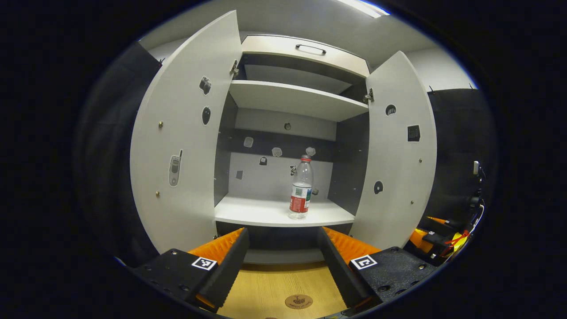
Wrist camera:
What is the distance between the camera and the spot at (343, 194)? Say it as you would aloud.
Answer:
Twenty-one inches.
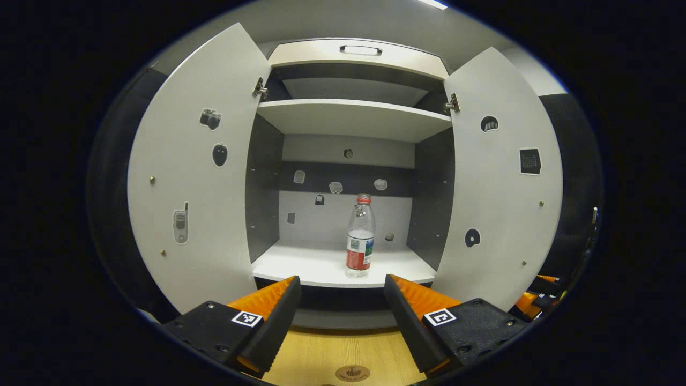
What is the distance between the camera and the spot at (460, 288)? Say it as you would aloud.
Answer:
Nine inches.
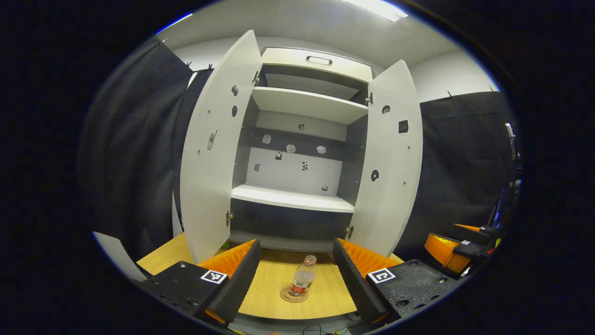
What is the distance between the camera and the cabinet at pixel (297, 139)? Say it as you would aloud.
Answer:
Thirty inches.
